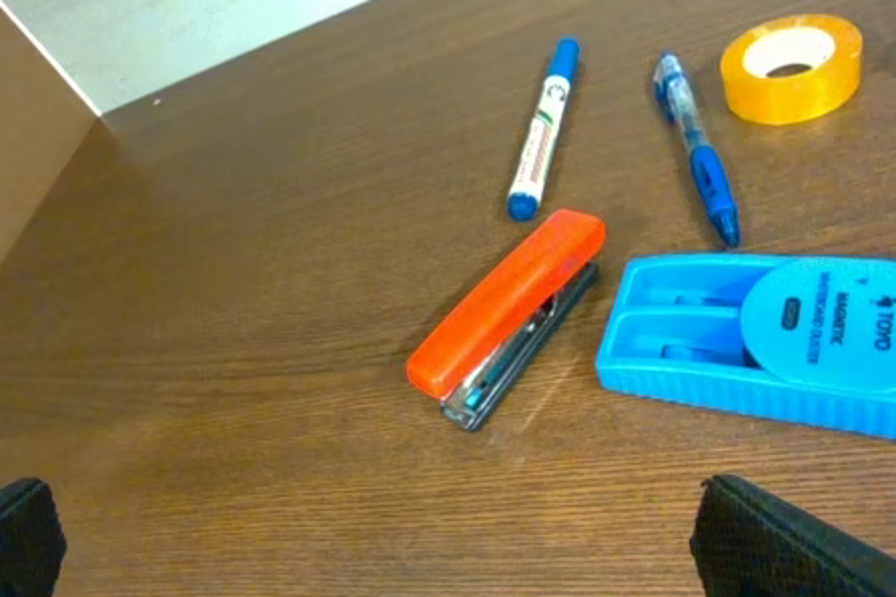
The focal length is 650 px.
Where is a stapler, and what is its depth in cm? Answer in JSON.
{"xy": [472, 357], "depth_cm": 24.1}
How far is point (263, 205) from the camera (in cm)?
44.5
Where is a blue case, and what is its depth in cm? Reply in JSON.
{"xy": [854, 345], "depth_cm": 19.2}
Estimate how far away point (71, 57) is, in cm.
68.5
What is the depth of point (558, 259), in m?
0.26
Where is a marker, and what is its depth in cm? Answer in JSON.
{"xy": [548, 119], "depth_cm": 34.6}
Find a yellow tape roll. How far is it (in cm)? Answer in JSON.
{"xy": [778, 97], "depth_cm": 28.6}
